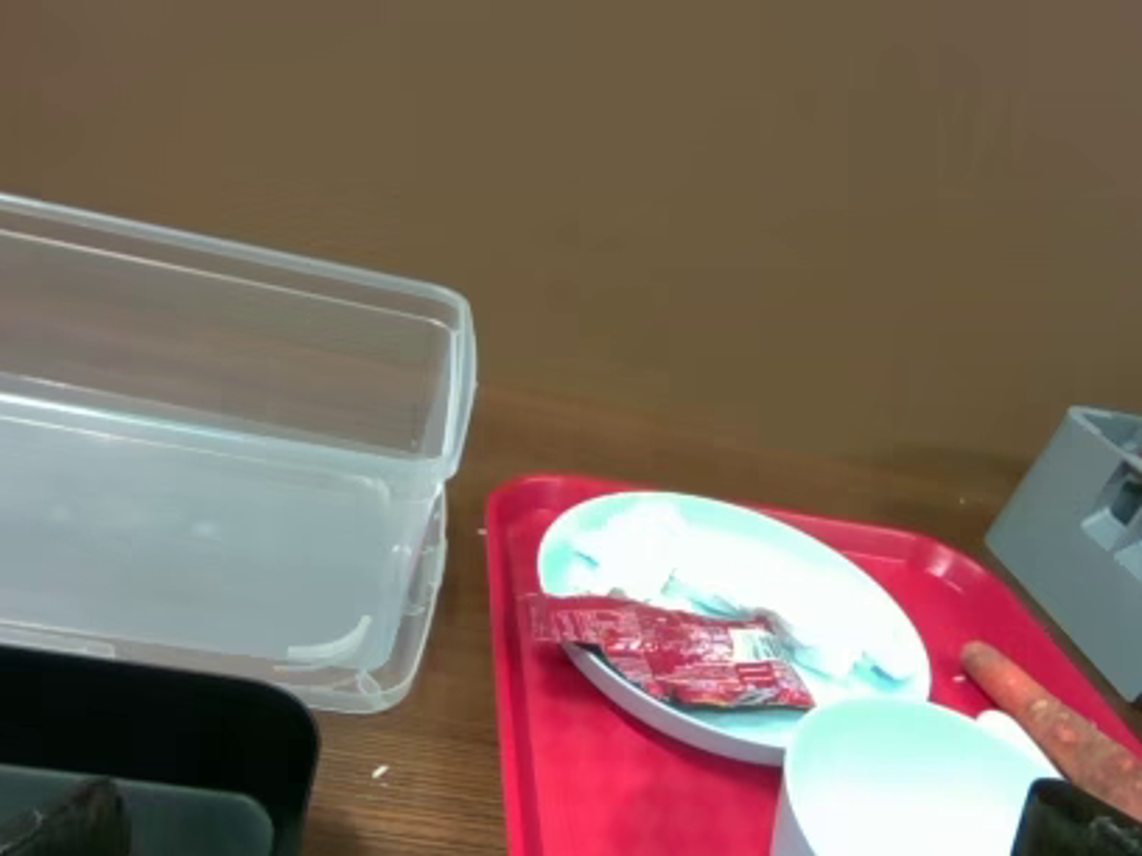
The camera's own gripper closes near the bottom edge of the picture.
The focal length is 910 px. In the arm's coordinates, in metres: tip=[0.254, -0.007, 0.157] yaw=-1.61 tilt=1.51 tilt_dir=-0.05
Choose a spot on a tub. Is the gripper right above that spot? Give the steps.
Tub: pixel (48, 421)
Spot straight below the gripper: below the image
Gap right in the image: about -0.142 m
Gap up in the image: about 0.174 m
Image right, in the arm's axes = (cos(yaw), sin(yaw)) = (cos(-1.61), sin(-1.61)) = (-0.039, -0.999)
Image up, in the arm's axes = (-sin(yaw), cos(yaw)) = (0.999, -0.039)
Move = gap right * image right + gap up * image up = -0.142 * (-0.039, -0.999) + 0.174 * (0.999, -0.039) = (0.179, 0.135) m
Goal = tip + move = (0.254, -0.007) + (0.179, 0.135) = (0.433, 0.128) m
Length of the move = sqrt(0.179^2 + 0.135^2) = 0.224 m
Lined up (within 0.02 m)? 0.224 >= 0.02, so no
